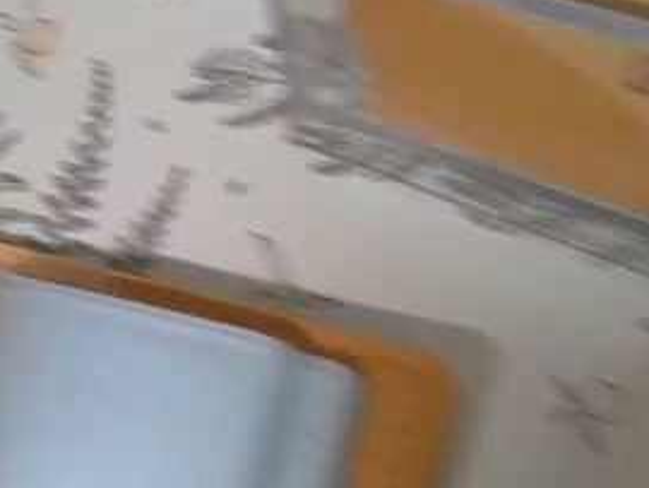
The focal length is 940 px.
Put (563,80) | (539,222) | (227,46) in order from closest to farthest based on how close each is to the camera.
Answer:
(563,80) < (539,222) < (227,46)

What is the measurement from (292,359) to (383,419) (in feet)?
0.052

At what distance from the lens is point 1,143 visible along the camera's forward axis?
177 mm

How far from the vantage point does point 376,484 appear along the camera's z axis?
13.6 cm

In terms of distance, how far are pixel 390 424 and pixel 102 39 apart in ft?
0.296

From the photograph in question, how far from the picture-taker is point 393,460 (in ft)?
0.450

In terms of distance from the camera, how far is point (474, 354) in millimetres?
144

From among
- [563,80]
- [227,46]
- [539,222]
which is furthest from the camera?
[227,46]

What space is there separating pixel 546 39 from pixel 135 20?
0.269 feet

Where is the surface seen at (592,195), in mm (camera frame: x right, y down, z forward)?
(35, -6, 135)

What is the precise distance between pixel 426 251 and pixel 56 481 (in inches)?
2.72

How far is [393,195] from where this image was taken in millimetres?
152

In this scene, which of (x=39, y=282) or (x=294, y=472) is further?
(x=39, y=282)

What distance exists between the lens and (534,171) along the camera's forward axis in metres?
0.137

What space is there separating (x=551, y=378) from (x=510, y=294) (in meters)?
0.014

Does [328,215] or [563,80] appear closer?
[563,80]

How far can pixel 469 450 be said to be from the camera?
0.141m

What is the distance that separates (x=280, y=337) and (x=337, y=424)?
2.1 cm

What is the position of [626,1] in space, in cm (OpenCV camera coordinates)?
(3.3, -2.7, 11.6)

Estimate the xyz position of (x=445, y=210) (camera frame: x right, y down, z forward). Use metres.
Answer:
(0.018, -0.005, 0.150)

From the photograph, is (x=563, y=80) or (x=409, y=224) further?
(x=409, y=224)

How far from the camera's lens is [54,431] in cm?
14.7

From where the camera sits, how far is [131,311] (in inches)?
5.79
